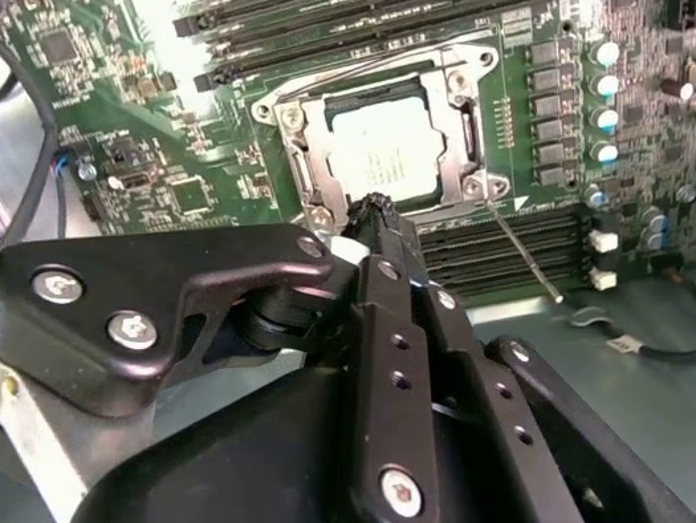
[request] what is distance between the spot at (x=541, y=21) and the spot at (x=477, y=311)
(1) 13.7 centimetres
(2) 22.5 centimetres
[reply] 1
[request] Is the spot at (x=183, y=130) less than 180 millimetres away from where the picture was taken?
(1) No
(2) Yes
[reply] 1
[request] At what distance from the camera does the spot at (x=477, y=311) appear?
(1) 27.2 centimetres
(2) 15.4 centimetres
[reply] 1
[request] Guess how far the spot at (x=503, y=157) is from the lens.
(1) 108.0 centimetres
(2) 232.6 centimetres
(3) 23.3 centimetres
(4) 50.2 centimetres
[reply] 3
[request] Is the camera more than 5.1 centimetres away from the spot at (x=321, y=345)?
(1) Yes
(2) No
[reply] 1
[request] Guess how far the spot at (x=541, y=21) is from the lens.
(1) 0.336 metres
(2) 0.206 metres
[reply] 2
